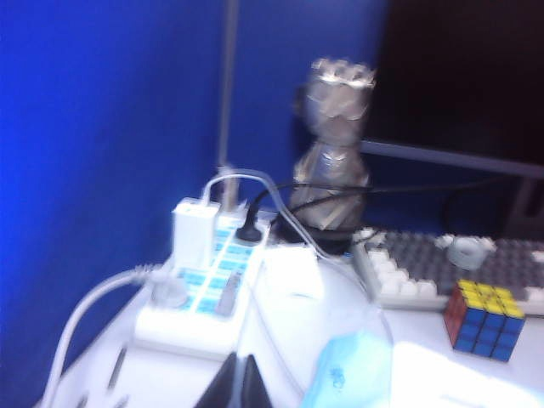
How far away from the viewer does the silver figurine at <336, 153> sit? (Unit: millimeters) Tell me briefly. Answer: Estimated at 572 millimetres.
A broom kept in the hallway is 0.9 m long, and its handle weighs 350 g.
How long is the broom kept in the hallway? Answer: The broom is 0.9 m long.
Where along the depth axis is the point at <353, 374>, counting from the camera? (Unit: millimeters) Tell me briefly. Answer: Roughly 299 millimetres from the viewpoint.
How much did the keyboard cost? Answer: The photo can't show what the keyboard cost, so I can't tell.
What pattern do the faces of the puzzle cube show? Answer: Each visible face is divided into a grid of small colored squares.
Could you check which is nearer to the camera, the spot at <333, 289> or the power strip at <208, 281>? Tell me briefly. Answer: The power strip at <208, 281> is closer to the camera.
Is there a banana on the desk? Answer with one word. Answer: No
